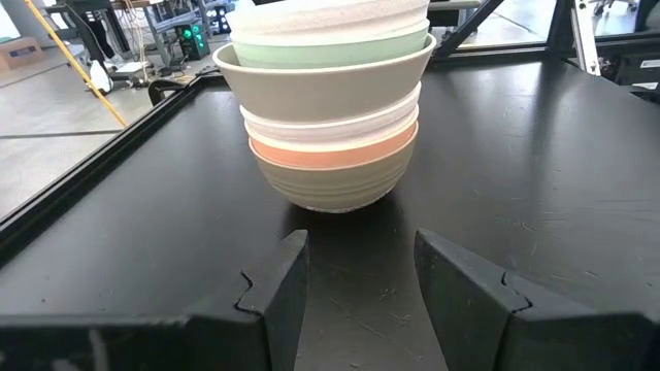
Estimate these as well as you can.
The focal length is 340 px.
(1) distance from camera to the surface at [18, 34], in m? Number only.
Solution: 5.510
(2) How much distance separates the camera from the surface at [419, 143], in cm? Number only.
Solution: 41.8
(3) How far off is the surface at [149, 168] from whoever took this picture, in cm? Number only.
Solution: 44.3
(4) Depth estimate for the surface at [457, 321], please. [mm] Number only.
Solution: 78
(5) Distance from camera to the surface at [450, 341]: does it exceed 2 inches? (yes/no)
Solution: Yes.
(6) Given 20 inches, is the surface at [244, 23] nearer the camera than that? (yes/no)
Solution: Yes.
